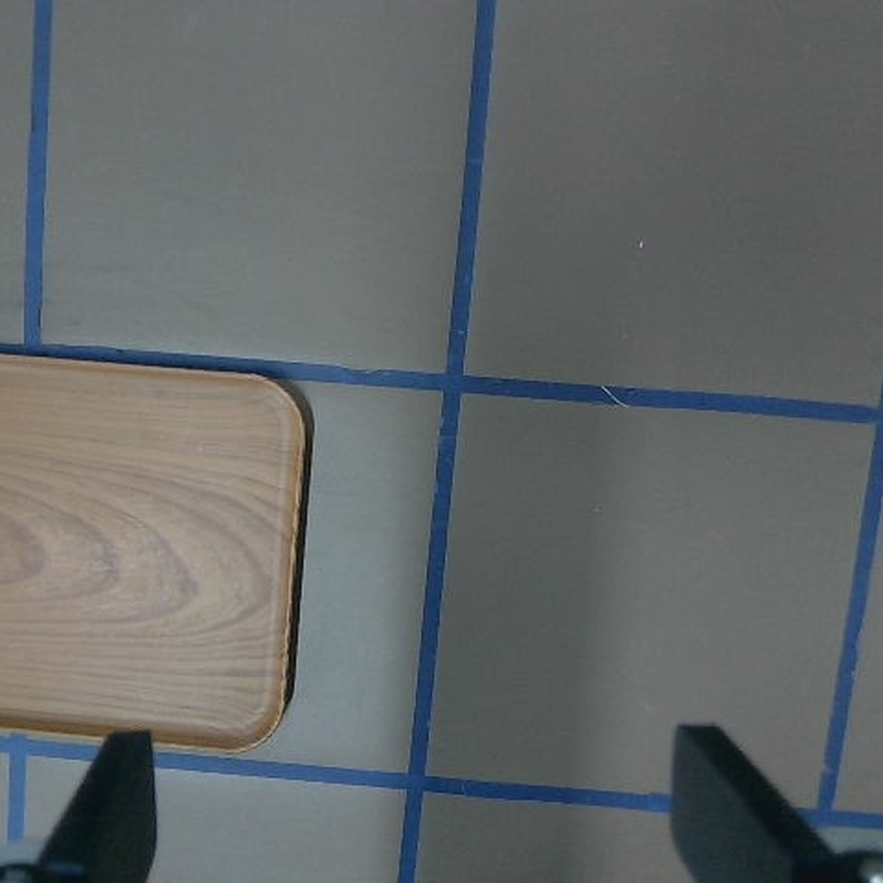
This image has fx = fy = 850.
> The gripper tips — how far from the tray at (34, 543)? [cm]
39.4
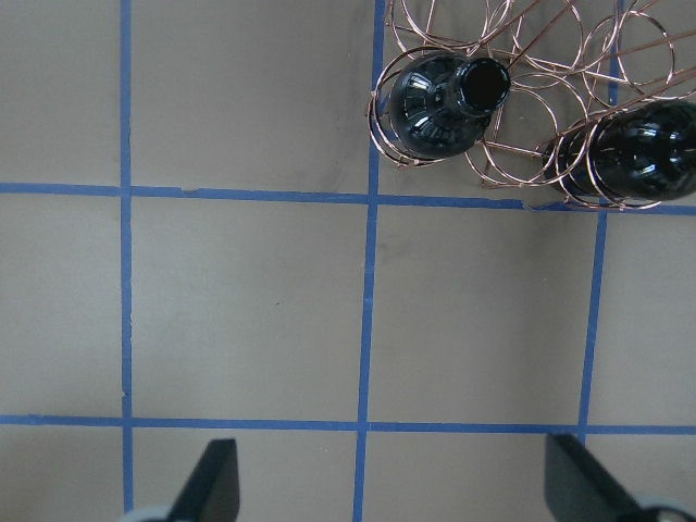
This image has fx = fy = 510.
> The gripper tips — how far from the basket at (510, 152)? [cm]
41.1
